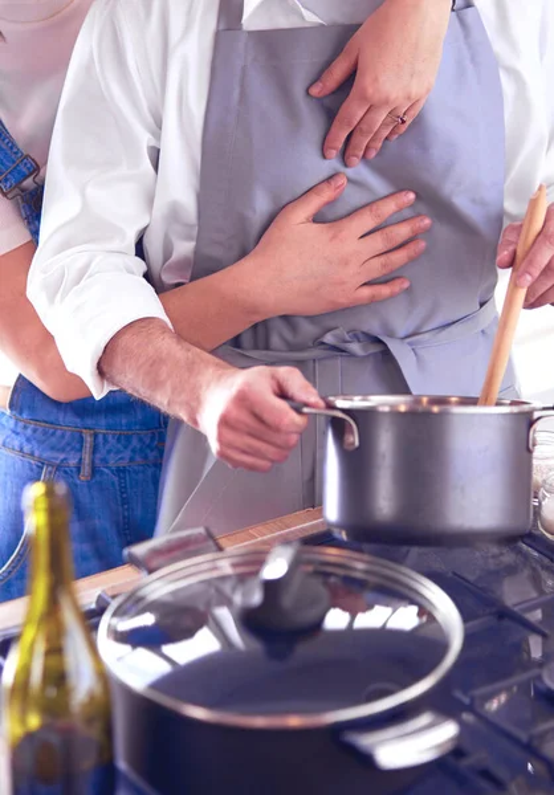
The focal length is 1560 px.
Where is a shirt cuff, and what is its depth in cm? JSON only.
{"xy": [101, 323], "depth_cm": 151.9}
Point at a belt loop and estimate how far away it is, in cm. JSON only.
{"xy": [86, 456], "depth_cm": 192.0}
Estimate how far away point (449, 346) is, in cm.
173.8
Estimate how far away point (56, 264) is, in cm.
159.4
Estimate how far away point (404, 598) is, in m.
1.20
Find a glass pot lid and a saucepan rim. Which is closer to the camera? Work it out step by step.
Glass pot lid: at (281, 637), depth ≈ 113.6 cm
Saucepan rim: at (428, 403), depth ≈ 137.1 cm
Compare the depths: 113.6 < 137.1
Closer: glass pot lid
